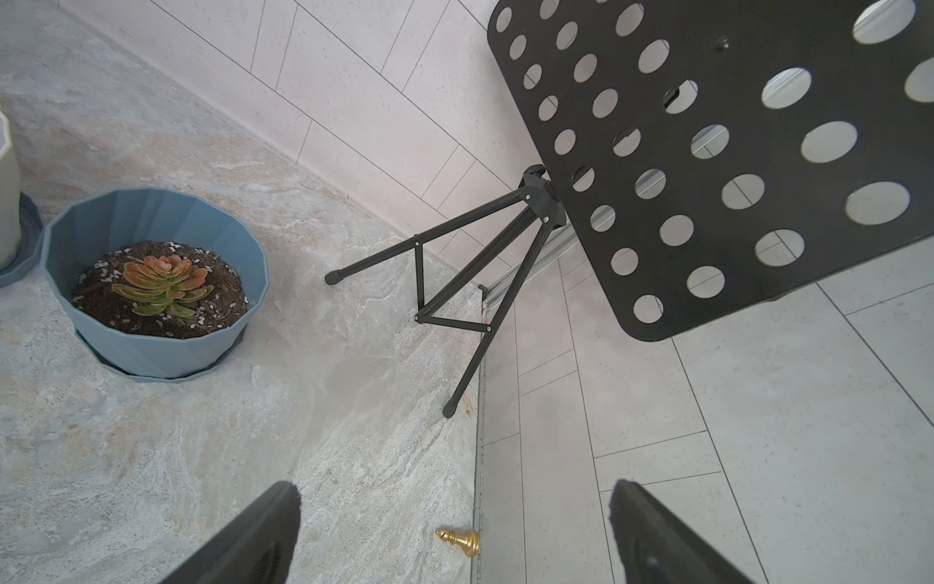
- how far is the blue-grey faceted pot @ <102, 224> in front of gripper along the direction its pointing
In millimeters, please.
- 209mm
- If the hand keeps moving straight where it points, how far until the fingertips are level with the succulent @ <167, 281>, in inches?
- 8.0in
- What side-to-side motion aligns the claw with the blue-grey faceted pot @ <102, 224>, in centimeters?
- 29.4cm left
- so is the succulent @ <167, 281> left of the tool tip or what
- yes
